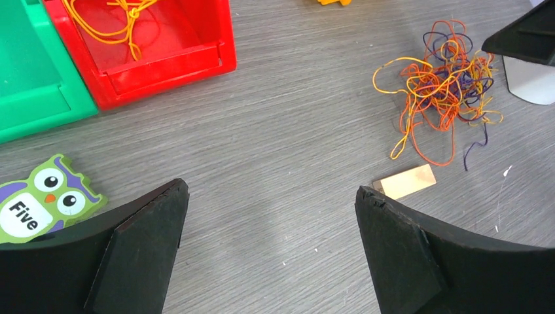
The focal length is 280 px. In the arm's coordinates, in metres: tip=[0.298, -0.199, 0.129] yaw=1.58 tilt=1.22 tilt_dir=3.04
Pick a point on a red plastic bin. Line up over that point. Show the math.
Red plastic bin: pixel (182, 32)
Spot straight below the gripper: (234, 218)
Gap right in the picture ≈ -0.063 m
Gap up in the picture ≈ 0.181 m
Picture right, in the arm's axes = (cos(yaw), sin(yaw)) = (cos(1.58), sin(1.58)) = (-0.009, 1.000)
Picture up, in the arm's axes = (-sin(yaw), cos(yaw)) = (-1.000, -0.009)
Move = gap right × picture right + gap up × picture up = -0.063 × (-0.009, 1.000) + 0.181 × (-1.000, -0.009) = (-0.180, -0.065) m
Target = tip + move = (0.298, -0.199) + (-0.180, -0.065) = (0.118, -0.264) m
Distance to move = √((-0.180)² + (-0.065)²) = 0.191 m
Lined up already (within 0.02 m)? 0.191 ≥ 0.02, so no
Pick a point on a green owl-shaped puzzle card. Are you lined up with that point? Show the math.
Green owl-shaped puzzle card: pixel (49, 201)
Spot straight below the gripper: (234, 218)
Gap right in the picture ≈ -0.135 m
Gap up in the picture ≈ 0.004 m
Picture right, in the arm's axes = (cos(yaw), sin(yaw)) = (cos(1.58), sin(1.58)) = (-0.009, 1.000)
Picture up, in the arm's axes = (-sin(yaw), cos(yaw)) = (-1.000, -0.009)
Move = gap right × picture right + gap up × picture up = -0.135 × (-0.009, 1.000) + 0.004 × (-1.000, -0.009) = (-0.003, -0.135) m
Target = tip + move = (0.298, -0.199) + (-0.003, -0.135) = (0.295, -0.334) m
Distance to move = √((-0.003)² + (-0.135)²) = 0.135 m
Lined up (within 0.02 m)? 0.135 ≥ 0.02, so no
